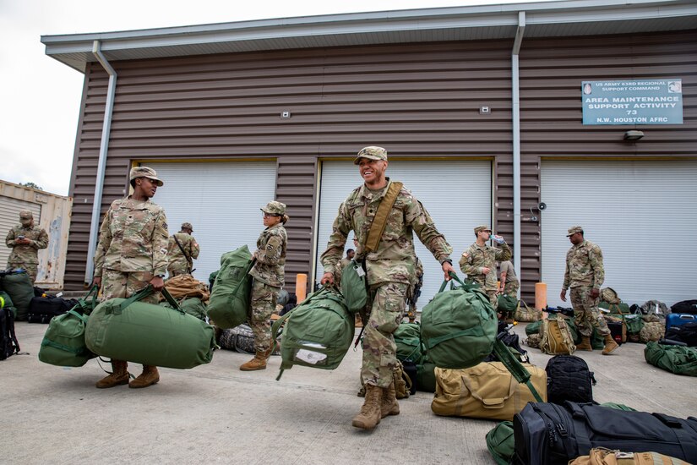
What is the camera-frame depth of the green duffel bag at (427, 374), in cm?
380.7
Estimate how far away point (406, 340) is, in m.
3.976
